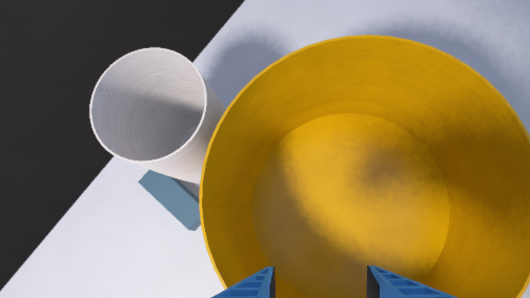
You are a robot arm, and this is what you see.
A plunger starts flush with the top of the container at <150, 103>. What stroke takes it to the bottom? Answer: about 4.9 inches
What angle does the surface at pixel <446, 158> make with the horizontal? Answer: about 83 deg
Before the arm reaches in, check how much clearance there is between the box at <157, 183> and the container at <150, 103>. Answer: about 0.3 inches
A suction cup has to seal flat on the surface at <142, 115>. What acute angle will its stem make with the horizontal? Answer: about 1 deg
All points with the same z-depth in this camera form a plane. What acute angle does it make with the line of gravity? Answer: about 73 deg
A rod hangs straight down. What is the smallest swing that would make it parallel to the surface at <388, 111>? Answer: about 7 deg
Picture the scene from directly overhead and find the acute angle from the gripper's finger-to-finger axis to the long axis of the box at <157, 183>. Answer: about 42 deg
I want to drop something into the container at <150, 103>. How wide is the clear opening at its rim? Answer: about 2.9 inches
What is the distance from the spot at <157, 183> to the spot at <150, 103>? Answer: about 3.2 inches
